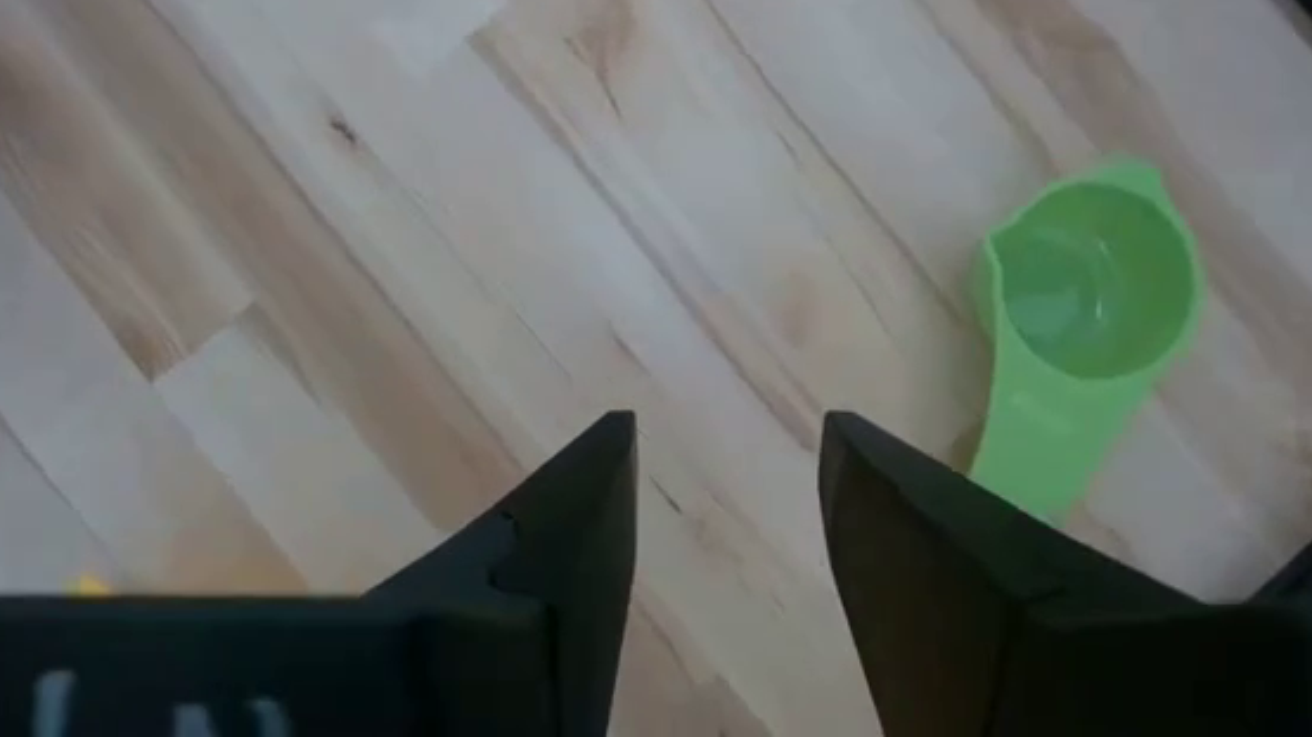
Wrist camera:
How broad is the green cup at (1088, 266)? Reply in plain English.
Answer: Maybe 6.3 centimetres.
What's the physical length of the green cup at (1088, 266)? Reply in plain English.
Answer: 10.1 centimetres, roughly.
